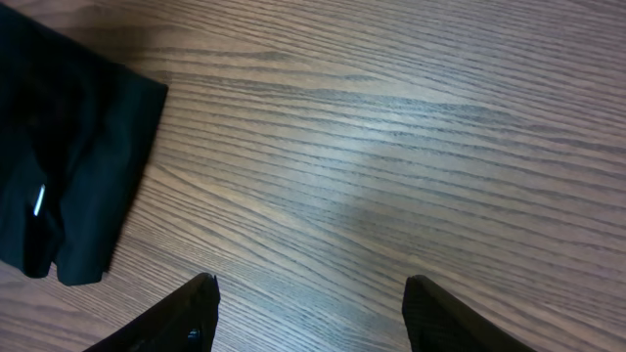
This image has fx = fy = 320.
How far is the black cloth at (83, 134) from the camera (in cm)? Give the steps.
True size ≈ 20.3 cm
Edge pixels: (83, 48), (83, 283)
Size in the image = 283 - 48 = 235 px
Distance = focal length · true size / size in the image = 320 · 20.3 / 235 = 27.6 cm
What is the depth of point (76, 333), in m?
0.307
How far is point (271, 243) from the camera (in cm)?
26.2
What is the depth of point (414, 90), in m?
0.235
